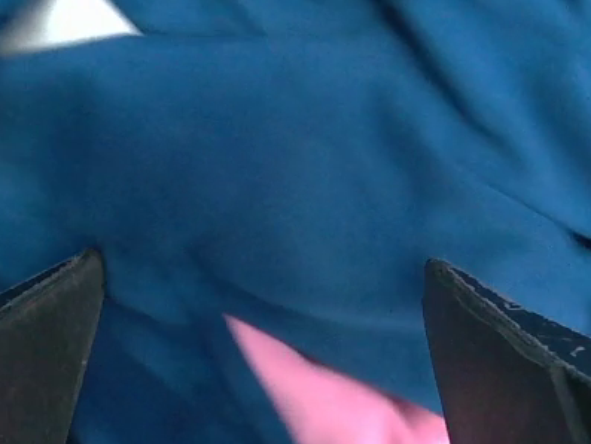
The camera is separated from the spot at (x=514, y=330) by 97mm.
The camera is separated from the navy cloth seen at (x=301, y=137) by 147mm.
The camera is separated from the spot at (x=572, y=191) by 168mm.
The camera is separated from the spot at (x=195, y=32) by 144mm.
